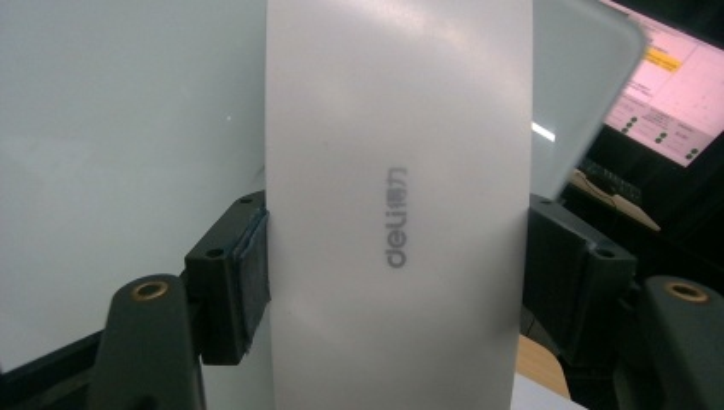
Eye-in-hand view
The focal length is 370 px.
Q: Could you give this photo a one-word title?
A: Gripped
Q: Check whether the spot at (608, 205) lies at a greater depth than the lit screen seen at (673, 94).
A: Nope.
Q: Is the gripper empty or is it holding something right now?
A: Holding something
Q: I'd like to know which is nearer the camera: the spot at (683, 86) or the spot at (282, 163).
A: spot at (282, 163)
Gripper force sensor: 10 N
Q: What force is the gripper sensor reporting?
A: 10 N
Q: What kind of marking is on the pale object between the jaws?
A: It has a grey printed brand name, "deli", followed by Chinese characters.
